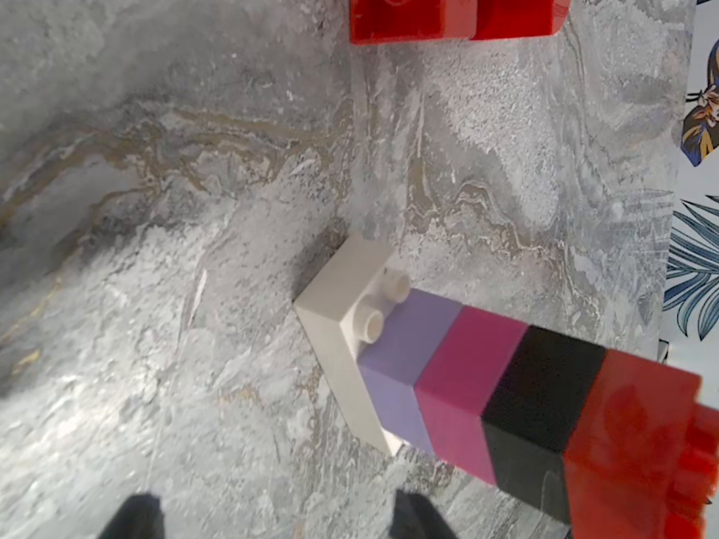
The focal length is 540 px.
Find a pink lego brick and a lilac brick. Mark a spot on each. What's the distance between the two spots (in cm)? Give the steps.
Pink lego brick: pixel (471, 358), depth ≈ 14.8 cm
Lilac brick: pixel (397, 358), depth ≈ 15.7 cm
Difference across the image ≈ 1.9 cm
Depth difference = 15.7 - 14.8 = 0.9 cm
Distance = sqrt(difference across the image^2 + depth difference^2) = sqrt(1.9^2 + 0.9^2) = 2.1 cm
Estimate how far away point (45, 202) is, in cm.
10.8
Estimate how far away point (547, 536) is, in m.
0.40
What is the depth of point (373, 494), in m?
0.22
